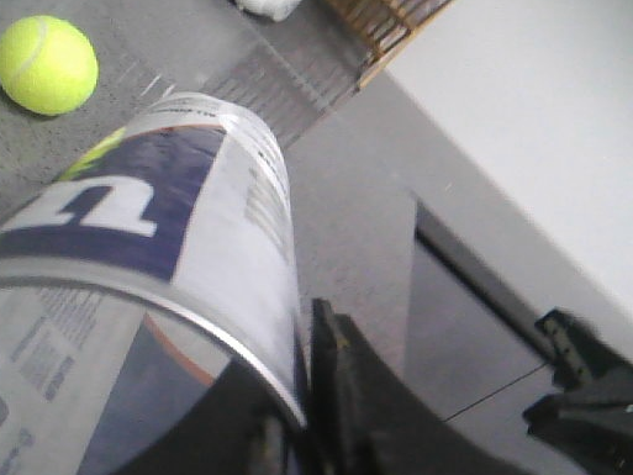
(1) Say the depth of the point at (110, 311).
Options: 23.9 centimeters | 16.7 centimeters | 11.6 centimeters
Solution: 16.7 centimeters
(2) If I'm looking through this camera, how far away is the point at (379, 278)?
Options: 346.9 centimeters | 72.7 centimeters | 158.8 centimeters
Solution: 72.7 centimeters
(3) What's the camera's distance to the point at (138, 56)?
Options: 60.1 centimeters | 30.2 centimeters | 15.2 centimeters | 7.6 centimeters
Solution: 60.1 centimeters
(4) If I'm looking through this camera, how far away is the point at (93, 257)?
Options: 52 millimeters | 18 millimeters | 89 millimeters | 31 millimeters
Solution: 89 millimeters
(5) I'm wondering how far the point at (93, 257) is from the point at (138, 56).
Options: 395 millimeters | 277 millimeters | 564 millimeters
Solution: 564 millimeters
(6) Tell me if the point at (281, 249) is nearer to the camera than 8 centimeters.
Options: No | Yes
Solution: No
